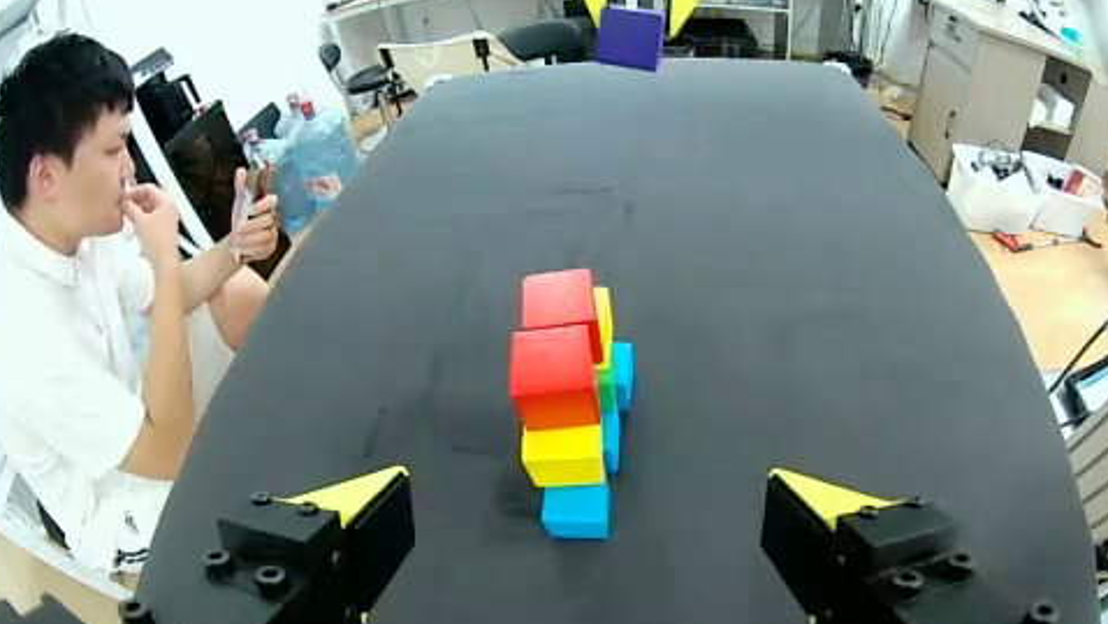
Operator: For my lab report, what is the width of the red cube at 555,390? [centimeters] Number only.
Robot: 3.1
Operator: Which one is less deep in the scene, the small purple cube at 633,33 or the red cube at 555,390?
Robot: red cube
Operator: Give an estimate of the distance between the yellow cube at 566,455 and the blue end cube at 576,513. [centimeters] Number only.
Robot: 5.8
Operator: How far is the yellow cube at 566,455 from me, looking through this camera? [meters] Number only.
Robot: 0.185
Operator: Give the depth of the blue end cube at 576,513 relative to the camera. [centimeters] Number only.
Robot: 22.3
